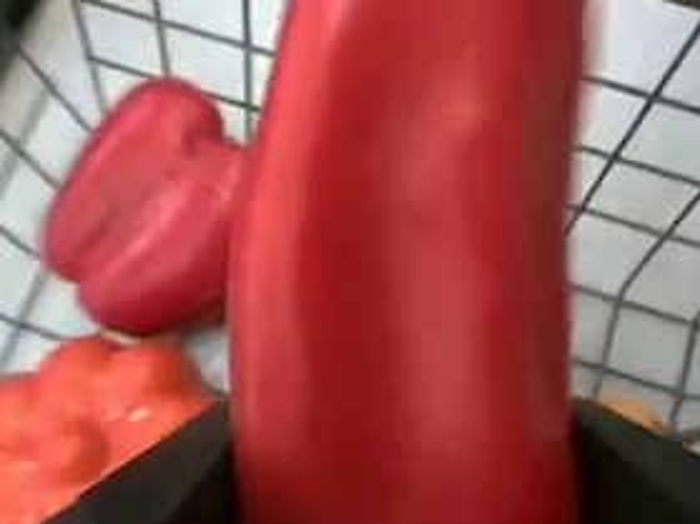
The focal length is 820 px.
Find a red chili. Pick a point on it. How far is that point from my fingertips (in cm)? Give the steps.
Where the fingertips would meet: at (404, 441), depth: about 11.0 cm
Red chili: at (397, 312), depth: about 8.6 cm
Forward = object depth - fingertip depth = 8.6 - 11.0 = -2.4 cm
Right of the fingertips: about -0.3 cm
Down from the fingertips: about -1.8 cm
Distance = sqrt(forward^2 + right^2 + down^2) = sqrt((-2.4)^2 + (-0.3)^2 + (-1.8)^2) = 3.0 cm
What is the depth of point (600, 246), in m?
0.29
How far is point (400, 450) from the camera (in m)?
0.09
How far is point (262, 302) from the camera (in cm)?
8.7
